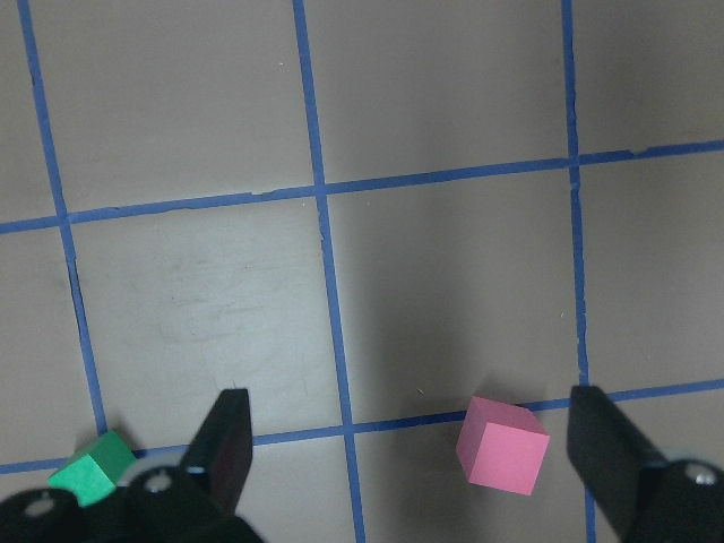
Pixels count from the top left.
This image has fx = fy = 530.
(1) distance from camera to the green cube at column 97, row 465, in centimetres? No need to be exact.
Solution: about 47 cm
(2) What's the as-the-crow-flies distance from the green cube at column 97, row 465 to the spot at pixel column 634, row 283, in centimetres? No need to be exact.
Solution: about 53 cm
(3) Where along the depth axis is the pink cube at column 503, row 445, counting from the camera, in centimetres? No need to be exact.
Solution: about 47 cm
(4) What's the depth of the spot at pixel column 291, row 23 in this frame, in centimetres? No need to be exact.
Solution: about 47 cm
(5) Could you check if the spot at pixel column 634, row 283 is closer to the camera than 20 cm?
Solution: no
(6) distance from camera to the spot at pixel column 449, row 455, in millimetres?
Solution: about 535 mm
